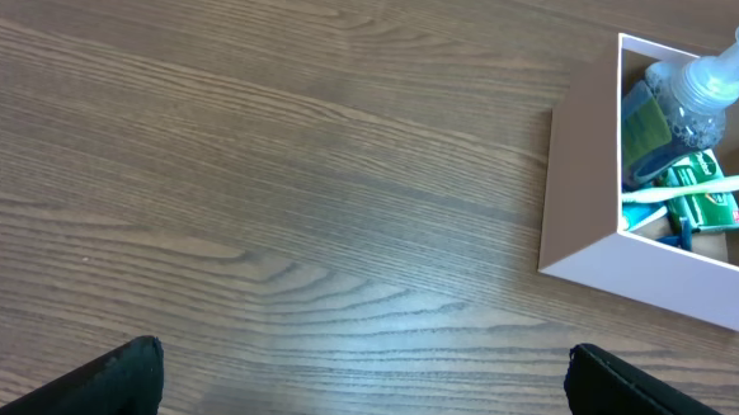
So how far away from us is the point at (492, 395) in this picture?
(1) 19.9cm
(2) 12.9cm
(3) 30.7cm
(3) 30.7cm
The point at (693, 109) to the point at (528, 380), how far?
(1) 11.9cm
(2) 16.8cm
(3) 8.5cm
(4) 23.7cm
(4) 23.7cm
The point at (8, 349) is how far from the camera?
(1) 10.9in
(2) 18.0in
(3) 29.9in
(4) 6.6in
(1) 10.9in
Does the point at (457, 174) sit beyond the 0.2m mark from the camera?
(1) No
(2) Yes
(2) Yes
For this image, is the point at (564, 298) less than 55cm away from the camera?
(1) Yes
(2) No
(1) Yes
